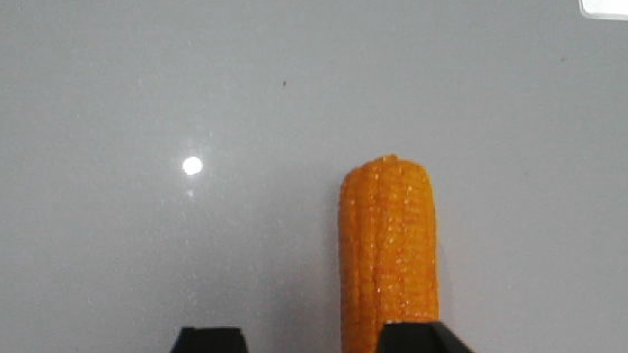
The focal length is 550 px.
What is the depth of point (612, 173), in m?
0.294
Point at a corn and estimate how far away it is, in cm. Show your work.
Location: (388, 262)
Edges: (342, 319), (438, 316)
Span in the image = √((438 − 342)² + (319 − 316)²) = 96 px
True span ≈ 3.9 cm
Distance from the camera = focal length × true span ÷ span in the image = 550 × 3.9 ÷ 96 = 22.3 cm
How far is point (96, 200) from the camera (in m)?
0.291
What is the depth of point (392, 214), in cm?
23.4
